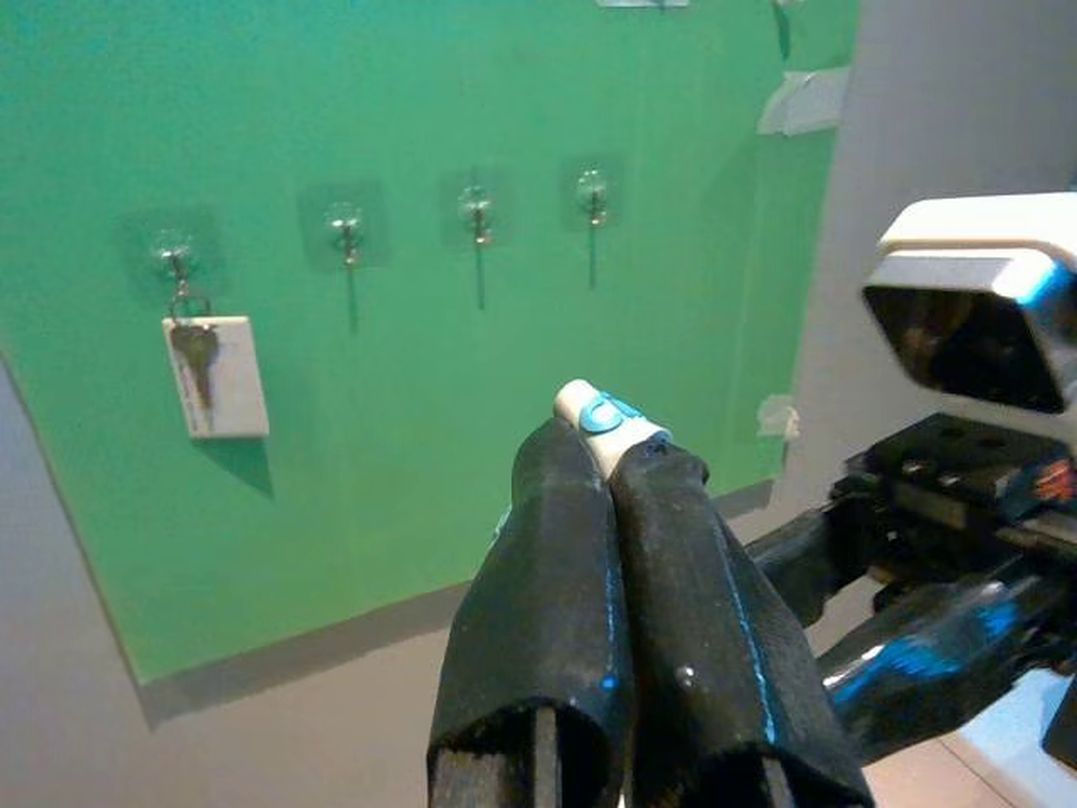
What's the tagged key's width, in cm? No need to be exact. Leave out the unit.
5
